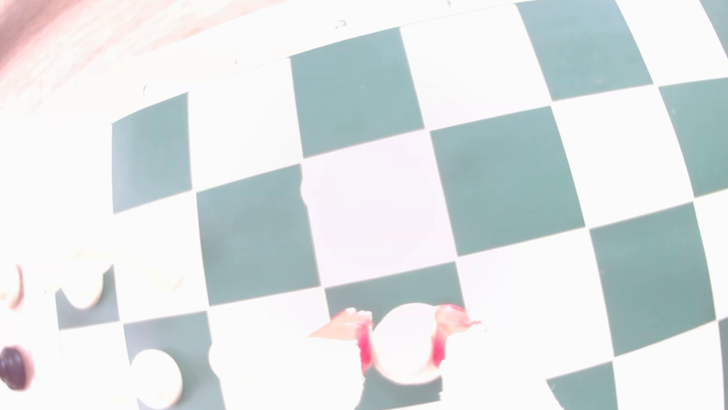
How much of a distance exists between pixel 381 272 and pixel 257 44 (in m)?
0.088

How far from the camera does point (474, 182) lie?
140mm

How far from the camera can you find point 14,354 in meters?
0.162

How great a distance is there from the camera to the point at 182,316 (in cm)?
15.0

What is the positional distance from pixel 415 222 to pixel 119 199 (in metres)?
0.105

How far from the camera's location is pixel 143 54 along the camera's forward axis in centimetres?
17.9

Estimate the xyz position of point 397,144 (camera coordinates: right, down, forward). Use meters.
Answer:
(0.010, -0.017, 0.147)

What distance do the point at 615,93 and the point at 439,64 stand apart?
0.055m

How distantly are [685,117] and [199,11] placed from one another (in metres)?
0.176

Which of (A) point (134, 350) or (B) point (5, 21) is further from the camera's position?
(B) point (5, 21)

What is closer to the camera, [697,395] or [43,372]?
[697,395]

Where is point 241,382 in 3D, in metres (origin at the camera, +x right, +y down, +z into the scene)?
(-0.037, 0.052, 0.142)

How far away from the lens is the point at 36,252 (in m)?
0.172

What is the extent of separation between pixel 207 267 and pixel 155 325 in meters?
0.028

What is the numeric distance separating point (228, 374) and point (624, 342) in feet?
0.378

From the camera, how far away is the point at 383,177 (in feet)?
0.478

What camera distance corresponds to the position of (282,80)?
0.526 feet

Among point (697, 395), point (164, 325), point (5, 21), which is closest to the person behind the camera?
point (697, 395)

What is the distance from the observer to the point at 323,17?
16.3 cm

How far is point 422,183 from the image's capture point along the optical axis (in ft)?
0.469

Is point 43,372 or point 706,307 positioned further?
point 43,372

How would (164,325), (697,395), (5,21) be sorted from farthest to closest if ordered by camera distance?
(5,21) → (164,325) → (697,395)

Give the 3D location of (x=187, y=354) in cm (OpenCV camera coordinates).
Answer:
(-5.6, 4.7, 14.7)
